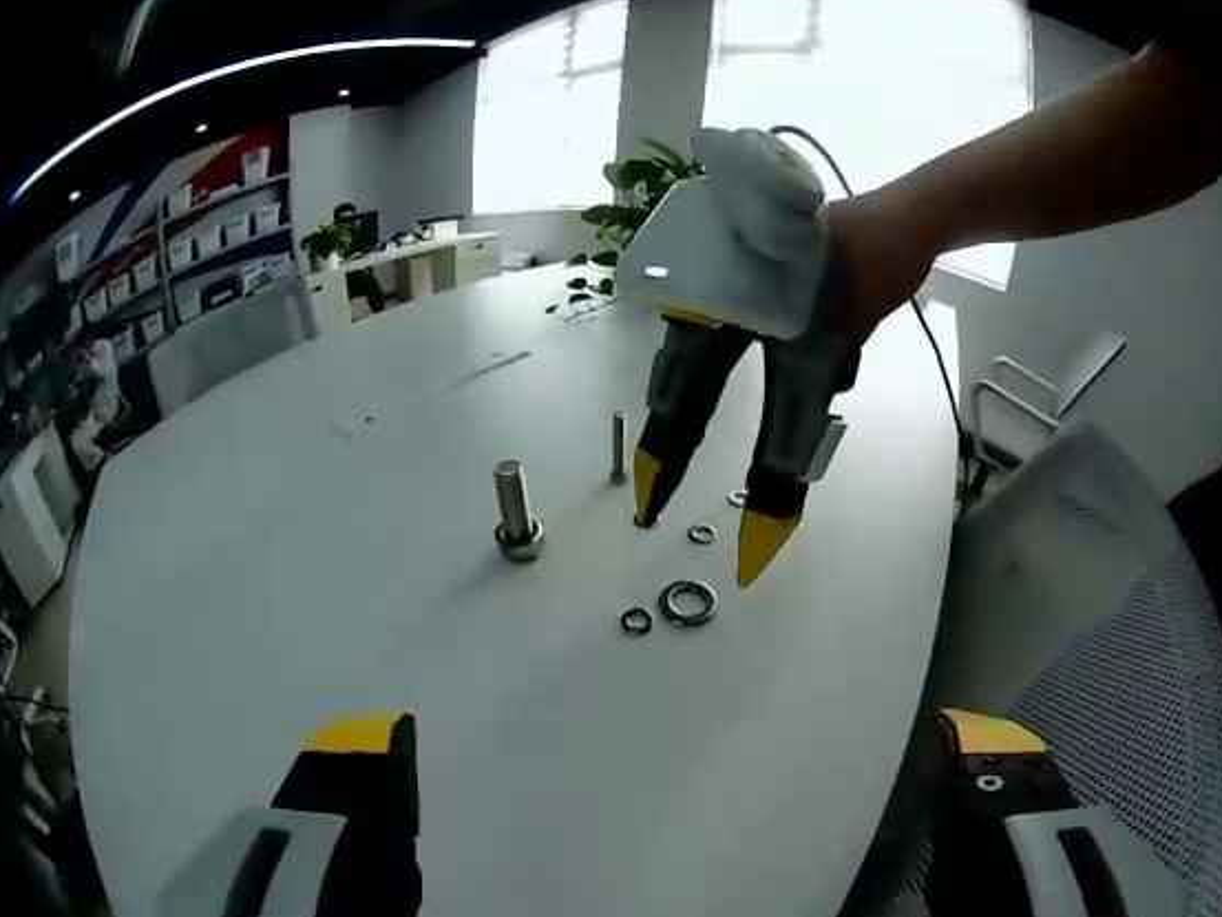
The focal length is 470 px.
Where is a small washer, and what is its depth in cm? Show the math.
Pixel: (686, 586)
Opposite edges: (659, 603), (717, 603)
Size in the image = 717 - 659 = 58 px
Physical size: about 3.6 cm
Distance from the camera = focal length * physical size / size in the image = 470 * 3.6 / 58 = 29.2 cm
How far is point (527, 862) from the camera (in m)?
0.16
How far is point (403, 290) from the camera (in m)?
2.77
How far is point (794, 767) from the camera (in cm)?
20.4
